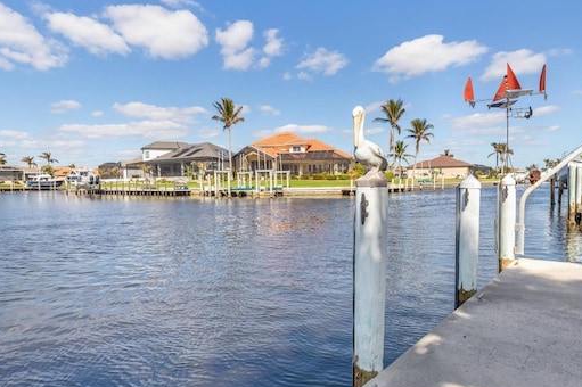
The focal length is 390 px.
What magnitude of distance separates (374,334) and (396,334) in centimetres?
410

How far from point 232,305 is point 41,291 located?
6.00 metres

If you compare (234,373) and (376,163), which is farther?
(234,373)

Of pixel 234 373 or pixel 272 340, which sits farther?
pixel 272 340

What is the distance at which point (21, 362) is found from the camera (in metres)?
7.07

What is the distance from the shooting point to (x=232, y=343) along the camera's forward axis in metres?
7.47

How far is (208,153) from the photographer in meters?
78.9

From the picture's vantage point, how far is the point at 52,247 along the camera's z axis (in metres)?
19.4

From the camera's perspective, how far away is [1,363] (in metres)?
7.05

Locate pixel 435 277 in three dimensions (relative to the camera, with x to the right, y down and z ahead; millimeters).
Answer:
(4336, 2502, 11638)

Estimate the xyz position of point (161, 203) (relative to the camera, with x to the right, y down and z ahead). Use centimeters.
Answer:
(-1601, 118, 4940)

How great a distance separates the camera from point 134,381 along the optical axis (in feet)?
20.5

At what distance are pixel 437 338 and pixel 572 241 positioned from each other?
61.0 ft

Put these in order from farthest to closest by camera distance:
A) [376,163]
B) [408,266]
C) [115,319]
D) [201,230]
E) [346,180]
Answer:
[346,180]
[201,230]
[408,266]
[115,319]
[376,163]

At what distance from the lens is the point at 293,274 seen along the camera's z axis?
12530 mm

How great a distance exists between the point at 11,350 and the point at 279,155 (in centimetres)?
6557

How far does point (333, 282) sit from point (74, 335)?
6.47 meters

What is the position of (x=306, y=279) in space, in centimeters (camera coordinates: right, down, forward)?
(49, 258, 1186)

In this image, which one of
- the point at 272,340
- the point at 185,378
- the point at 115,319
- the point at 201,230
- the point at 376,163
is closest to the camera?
the point at 376,163

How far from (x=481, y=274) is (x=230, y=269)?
8.04 m

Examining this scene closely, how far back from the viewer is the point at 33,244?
20.6 metres

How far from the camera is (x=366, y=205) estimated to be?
3.65 m

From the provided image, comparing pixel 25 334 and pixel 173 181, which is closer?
pixel 25 334
